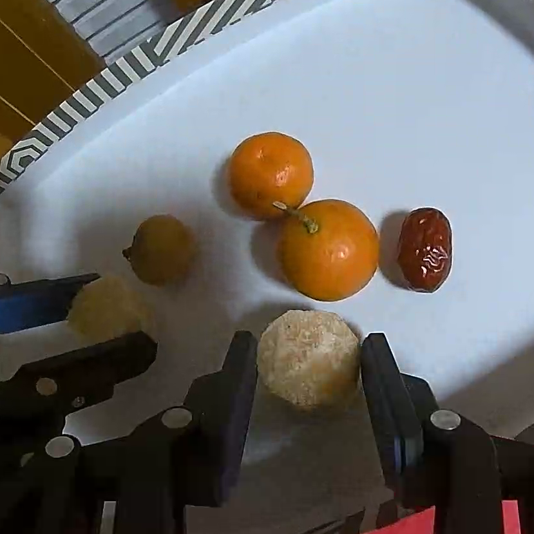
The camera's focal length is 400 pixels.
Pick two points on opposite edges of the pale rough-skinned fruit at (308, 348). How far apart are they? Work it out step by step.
Actual span ≈ 3.2 cm
Endpoints: (305, 411), (310, 310)
Span in pixels = √((310 - 305)² + (411 - 310)²) = 101 px
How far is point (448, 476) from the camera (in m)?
0.061
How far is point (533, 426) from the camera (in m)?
0.091
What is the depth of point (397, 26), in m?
0.181
